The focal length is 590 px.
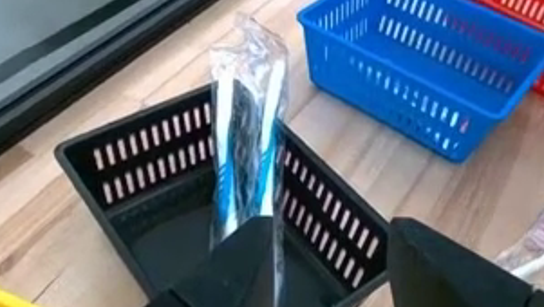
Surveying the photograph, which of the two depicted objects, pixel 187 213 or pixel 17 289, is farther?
pixel 187 213

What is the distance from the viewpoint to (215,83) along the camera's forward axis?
1.065 feet

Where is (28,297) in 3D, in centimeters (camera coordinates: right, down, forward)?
(-12.4, 7.3, 29.8)

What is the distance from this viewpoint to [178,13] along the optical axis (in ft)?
1.538

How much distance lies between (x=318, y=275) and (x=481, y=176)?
0.138m

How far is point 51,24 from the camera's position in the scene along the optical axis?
195.4 centimetres

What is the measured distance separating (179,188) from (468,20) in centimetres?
24.7

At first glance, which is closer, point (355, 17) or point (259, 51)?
point (259, 51)

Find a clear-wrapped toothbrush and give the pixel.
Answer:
(244, 138)

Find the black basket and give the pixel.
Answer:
(203, 204)

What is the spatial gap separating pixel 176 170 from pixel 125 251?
0.318 feet

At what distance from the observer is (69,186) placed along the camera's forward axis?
350 mm

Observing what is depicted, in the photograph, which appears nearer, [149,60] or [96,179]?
[96,179]

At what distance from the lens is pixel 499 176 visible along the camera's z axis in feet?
1.256

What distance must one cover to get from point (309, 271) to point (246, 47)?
0.129m

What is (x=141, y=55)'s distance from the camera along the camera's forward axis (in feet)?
1.461

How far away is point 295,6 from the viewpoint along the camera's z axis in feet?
1.679

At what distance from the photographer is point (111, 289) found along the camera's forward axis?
1.001ft

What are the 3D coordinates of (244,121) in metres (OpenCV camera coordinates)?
(-0.014, -0.017, 0.316)
